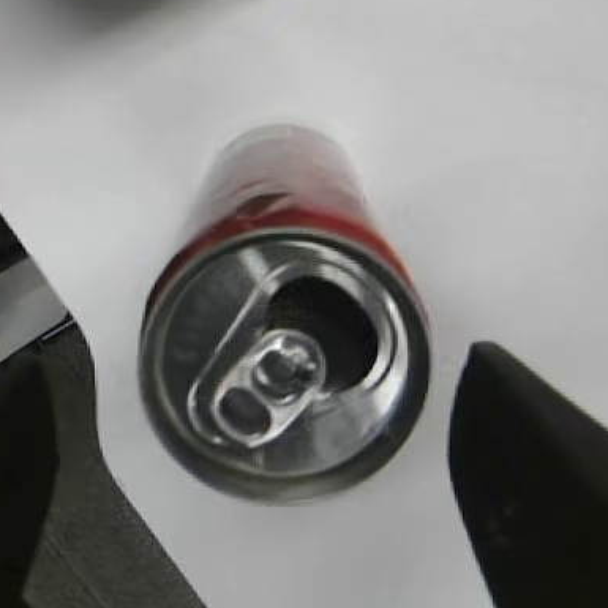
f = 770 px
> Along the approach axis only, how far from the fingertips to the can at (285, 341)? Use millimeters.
22 millimeters
